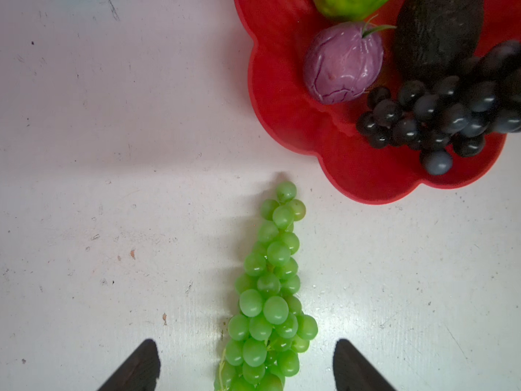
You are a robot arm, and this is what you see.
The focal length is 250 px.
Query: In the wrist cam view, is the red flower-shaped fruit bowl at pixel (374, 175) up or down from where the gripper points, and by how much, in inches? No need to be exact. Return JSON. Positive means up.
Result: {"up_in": 1}
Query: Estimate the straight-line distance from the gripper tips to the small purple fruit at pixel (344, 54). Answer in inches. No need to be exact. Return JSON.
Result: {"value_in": 8}
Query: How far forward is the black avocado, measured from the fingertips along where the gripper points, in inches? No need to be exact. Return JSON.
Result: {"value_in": 7}
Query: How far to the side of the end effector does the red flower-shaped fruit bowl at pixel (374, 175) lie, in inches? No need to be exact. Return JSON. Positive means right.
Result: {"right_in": 4}
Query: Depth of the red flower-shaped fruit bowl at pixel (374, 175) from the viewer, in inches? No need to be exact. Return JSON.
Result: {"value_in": 8}
